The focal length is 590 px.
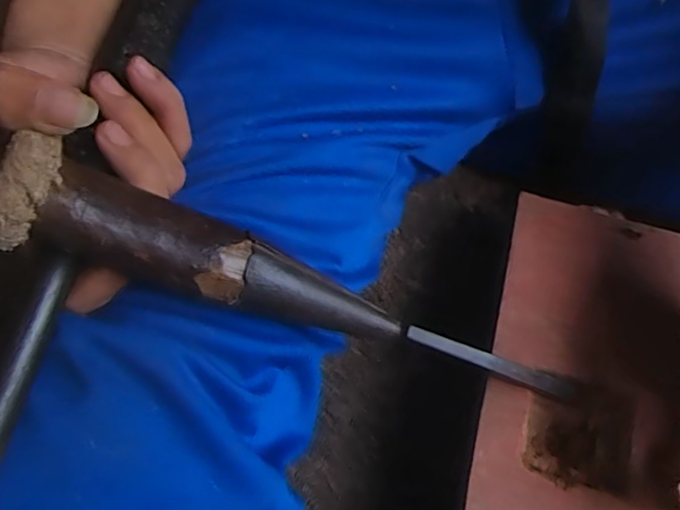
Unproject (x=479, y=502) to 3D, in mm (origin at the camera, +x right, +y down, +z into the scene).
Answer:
(62, 110, 263)

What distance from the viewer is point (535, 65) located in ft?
1.03

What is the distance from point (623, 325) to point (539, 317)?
0.150ft

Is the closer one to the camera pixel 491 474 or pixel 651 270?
pixel 491 474

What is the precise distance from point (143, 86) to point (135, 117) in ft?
0.05

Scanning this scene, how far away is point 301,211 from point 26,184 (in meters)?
0.12

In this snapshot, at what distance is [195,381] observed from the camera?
0.23 m

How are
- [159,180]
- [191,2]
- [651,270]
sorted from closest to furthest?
[159,180] < [191,2] < [651,270]

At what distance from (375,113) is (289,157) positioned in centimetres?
5.5

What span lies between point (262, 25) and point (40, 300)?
178 mm

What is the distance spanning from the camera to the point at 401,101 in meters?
0.31

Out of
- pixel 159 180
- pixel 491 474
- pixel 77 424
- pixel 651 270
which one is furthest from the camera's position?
pixel 651 270

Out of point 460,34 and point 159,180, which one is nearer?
point 159,180

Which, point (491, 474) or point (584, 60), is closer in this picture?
point (491, 474)

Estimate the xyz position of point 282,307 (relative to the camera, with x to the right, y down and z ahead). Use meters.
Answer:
(-0.023, 0.021, 0.234)

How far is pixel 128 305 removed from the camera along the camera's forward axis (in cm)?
23.7

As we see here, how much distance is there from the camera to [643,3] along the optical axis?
12.21 inches

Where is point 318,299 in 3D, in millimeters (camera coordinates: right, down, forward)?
(-9, 18, 239)

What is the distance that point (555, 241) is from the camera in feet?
1.09

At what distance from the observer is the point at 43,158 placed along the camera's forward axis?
0.19m

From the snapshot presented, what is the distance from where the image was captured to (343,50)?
304mm

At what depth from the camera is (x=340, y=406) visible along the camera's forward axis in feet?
1.12

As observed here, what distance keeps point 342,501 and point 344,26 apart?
25.4 centimetres
